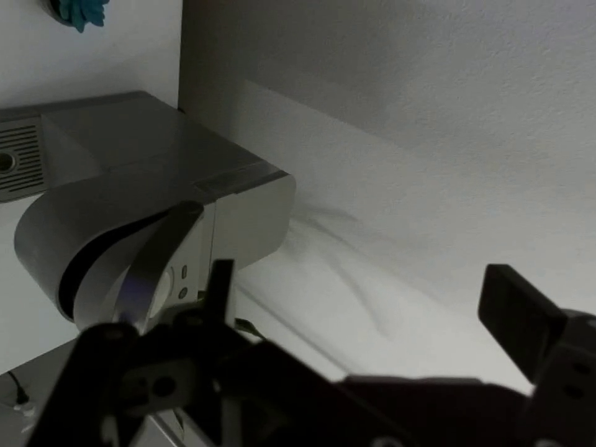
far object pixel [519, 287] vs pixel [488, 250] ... pixel [488, 250]
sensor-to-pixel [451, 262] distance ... 67.2 centimetres
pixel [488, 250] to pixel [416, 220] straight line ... 10.6 centimetres
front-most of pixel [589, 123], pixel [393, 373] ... pixel [589, 123]
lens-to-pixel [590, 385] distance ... 8.8 centimetres
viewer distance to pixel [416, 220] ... 68.3 centimetres
